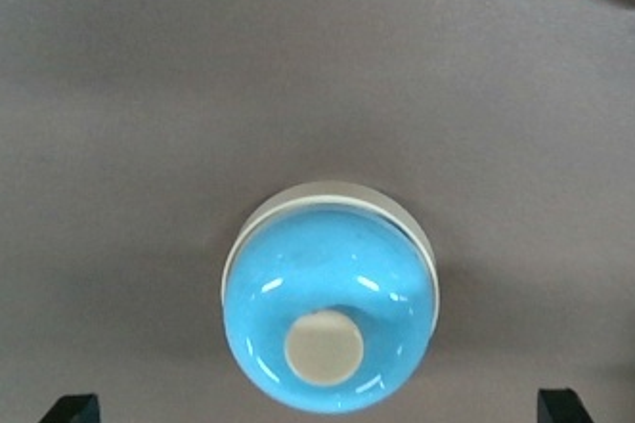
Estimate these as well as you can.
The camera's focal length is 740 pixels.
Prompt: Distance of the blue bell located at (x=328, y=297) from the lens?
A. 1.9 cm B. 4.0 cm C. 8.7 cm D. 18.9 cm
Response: D

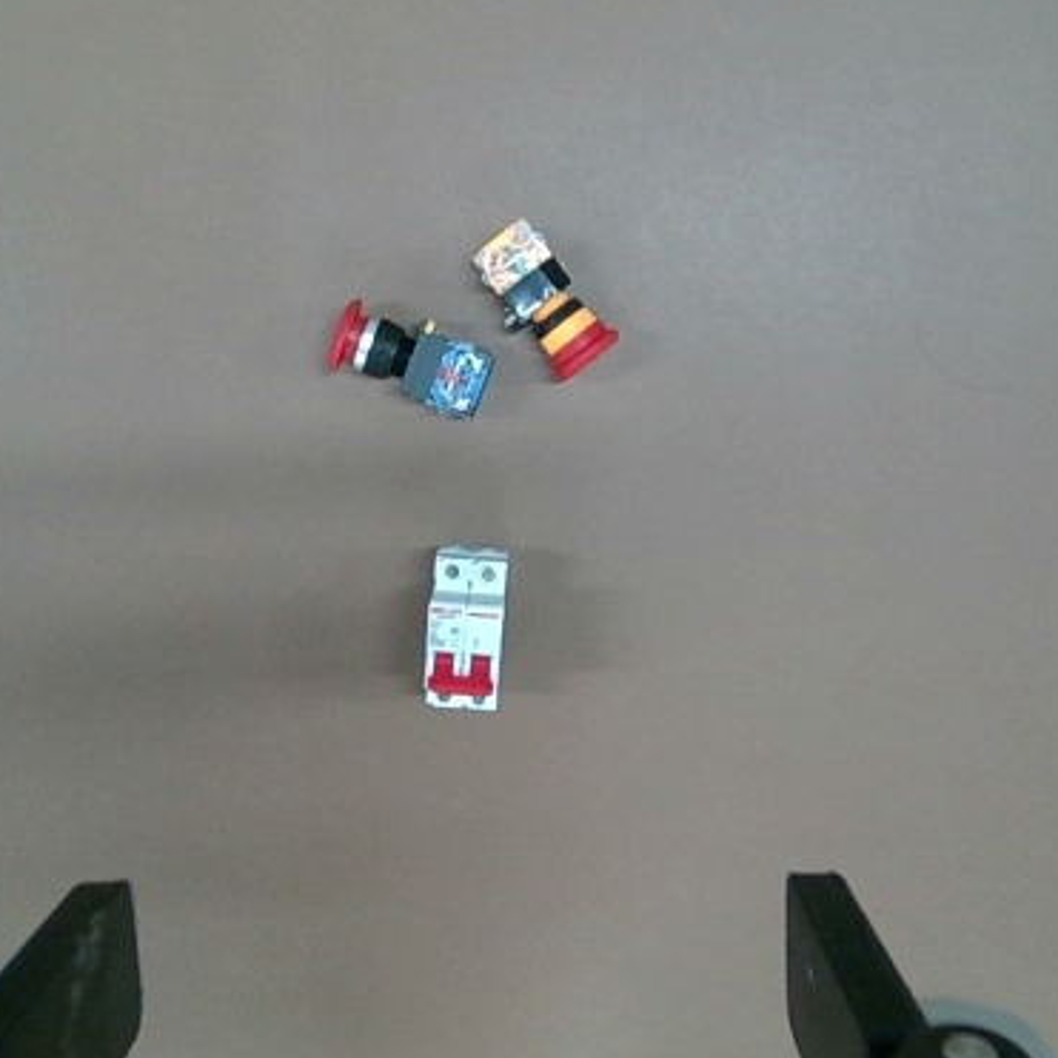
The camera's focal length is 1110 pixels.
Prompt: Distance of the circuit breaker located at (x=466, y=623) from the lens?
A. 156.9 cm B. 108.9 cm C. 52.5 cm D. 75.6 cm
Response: C

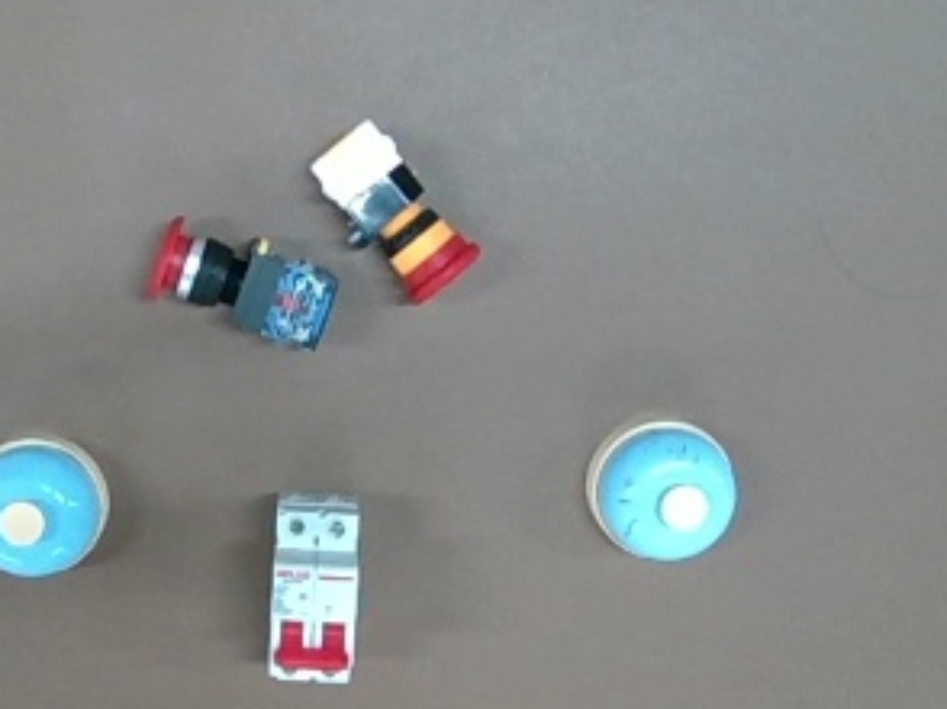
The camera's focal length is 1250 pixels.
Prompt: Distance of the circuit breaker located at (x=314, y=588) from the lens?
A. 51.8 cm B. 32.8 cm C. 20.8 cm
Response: A

